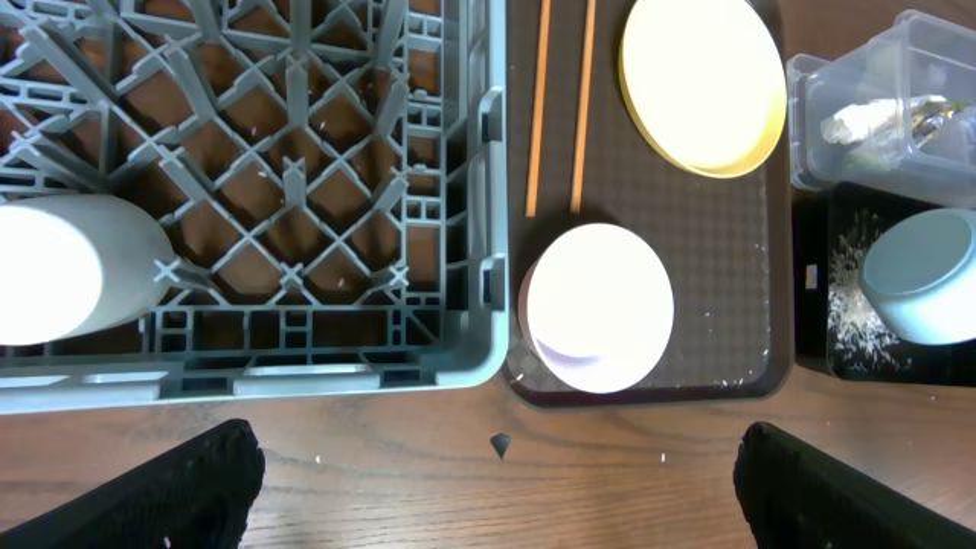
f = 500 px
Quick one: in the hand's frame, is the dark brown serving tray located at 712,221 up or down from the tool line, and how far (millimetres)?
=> Move the gripper 83 millimetres down.
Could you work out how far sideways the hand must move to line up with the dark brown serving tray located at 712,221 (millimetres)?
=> It comes to 202 millimetres to the right.
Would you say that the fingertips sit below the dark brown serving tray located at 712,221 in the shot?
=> Yes.
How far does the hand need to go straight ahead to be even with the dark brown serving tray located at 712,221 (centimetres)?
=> I'd say 35.6 centimetres.
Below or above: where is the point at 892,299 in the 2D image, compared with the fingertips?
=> In the 2D image, the point at 892,299 is above the fingertips.
